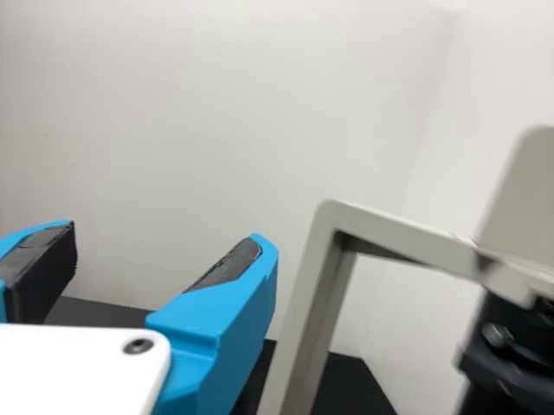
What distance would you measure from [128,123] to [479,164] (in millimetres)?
716

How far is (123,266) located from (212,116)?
1.290 ft

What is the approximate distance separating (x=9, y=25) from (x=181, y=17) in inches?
13.93

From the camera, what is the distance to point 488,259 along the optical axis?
20.7 centimetres

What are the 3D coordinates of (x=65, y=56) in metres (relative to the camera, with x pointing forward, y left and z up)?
(0.822, 0.443, 0.315)

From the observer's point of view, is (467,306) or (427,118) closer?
(467,306)

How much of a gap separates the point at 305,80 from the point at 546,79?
1.480 ft

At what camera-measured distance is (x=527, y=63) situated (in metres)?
0.67

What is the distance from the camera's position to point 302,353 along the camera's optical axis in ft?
1.05

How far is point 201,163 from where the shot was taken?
0.87m

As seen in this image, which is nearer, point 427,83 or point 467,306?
point 467,306

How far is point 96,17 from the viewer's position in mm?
818

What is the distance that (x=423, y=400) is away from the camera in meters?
0.79

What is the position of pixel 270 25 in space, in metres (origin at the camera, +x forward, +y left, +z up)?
(0.852, 0.014, 0.395)

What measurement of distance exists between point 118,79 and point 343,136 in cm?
50.6

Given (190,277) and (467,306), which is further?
(190,277)

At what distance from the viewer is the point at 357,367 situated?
93.6cm

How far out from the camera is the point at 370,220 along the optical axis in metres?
0.27

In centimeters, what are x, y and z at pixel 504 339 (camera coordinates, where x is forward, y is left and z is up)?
(18.8, -10.9, -6.4)

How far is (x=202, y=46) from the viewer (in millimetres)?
845

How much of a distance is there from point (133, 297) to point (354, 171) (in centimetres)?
58.5
